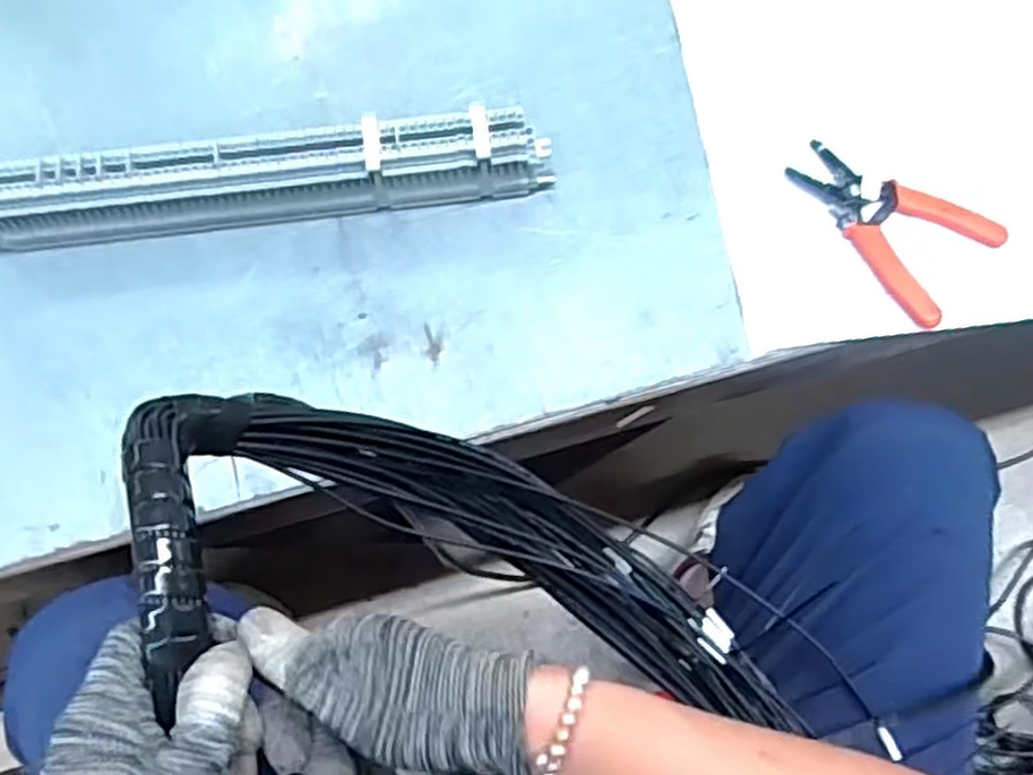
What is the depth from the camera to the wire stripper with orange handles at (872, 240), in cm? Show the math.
Edge pixels: (784, 171), (1008, 238)
True size across the line of sight: about 16.4 cm
Size in the image = sqrt((1008 - 784)^2 + (238 - 171)^2) = 234 px
Focal length: about 850 px
Distance = focal length * true size / size in the image = 850 * 16.4 / 234 = 59.6 cm
